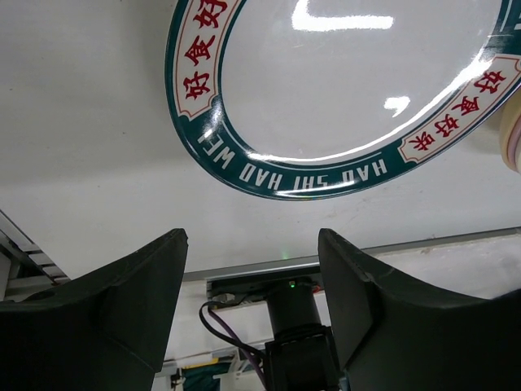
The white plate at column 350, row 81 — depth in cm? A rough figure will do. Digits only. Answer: 17
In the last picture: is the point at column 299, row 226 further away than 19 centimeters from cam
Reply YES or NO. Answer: YES
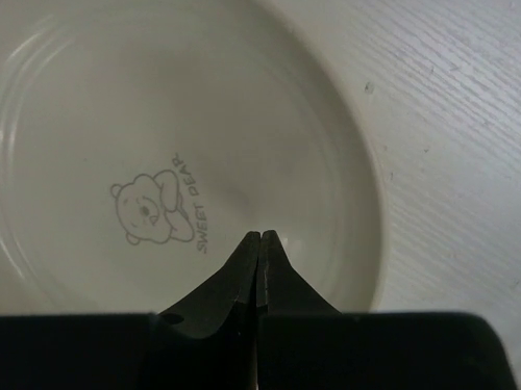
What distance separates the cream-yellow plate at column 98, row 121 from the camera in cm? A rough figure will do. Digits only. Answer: 18
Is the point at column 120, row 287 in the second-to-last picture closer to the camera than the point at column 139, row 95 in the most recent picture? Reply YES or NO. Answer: YES
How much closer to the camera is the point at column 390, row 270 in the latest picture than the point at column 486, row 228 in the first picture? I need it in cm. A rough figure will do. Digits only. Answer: 22
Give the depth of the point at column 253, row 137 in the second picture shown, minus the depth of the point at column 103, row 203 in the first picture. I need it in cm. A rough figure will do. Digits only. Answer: -5
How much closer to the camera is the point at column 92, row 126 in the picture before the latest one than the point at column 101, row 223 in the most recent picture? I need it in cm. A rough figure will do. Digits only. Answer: 3
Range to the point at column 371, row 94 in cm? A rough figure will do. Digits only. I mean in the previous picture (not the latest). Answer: 18
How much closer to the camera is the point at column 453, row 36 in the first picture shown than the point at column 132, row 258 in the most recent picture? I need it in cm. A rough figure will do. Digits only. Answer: 4
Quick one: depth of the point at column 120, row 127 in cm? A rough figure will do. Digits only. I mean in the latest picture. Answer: 18
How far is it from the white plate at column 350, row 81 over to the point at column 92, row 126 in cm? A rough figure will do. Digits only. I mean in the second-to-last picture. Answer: 14
